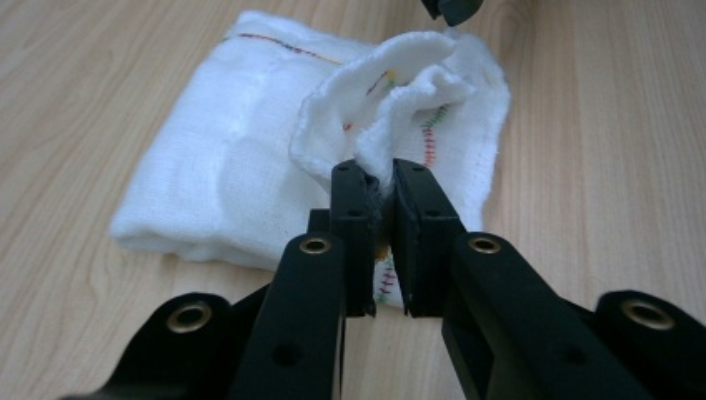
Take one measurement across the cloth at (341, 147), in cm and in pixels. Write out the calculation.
True span ≈ 14.2 cm
Endpoints: (160, 130), (493, 162)
Apparent span = √((493 − 160)² + (162 − 130)²) = 335 px
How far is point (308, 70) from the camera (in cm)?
16.3
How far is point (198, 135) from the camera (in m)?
0.146
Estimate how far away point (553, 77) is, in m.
0.189
